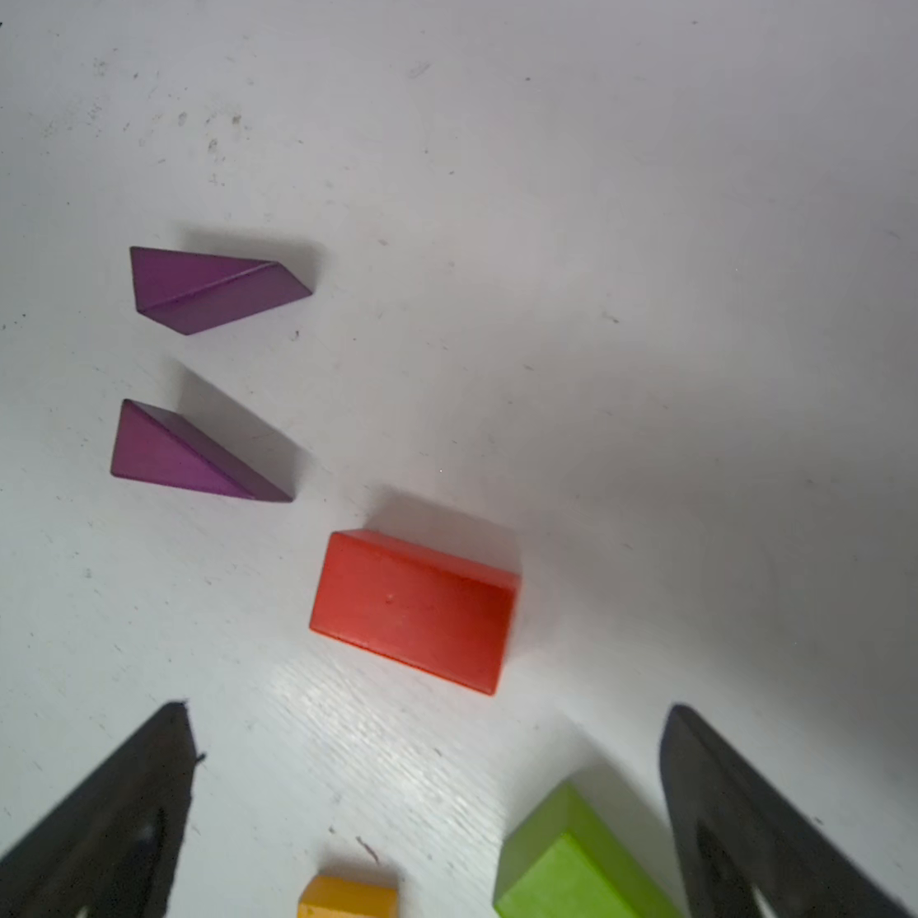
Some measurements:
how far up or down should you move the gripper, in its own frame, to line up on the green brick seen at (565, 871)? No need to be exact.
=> Down by 8 cm.
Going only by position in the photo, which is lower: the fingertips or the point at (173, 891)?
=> The point at (173, 891).
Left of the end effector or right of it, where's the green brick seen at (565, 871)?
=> Right.
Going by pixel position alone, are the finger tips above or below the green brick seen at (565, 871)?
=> Above.
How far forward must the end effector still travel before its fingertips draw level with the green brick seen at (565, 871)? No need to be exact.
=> 2 cm.
